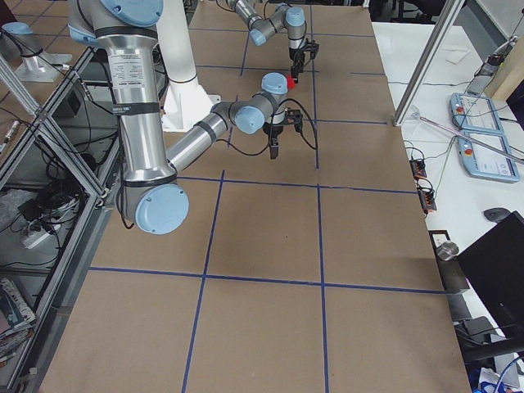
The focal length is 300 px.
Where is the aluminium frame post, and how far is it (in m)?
(450, 12), 1.015 m
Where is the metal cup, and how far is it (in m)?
(445, 250), 1.086 m
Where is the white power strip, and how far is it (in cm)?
(33, 240), 187.1 cm
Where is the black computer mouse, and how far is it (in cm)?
(497, 214), 125.6 cm
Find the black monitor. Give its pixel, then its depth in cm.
(492, 268), 86.0 cm
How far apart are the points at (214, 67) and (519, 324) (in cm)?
169.1
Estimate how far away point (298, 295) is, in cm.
98.3
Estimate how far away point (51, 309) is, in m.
1.755
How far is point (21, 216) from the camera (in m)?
1.955
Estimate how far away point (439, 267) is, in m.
1.050
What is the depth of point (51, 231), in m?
1.918
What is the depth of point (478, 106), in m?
1.783
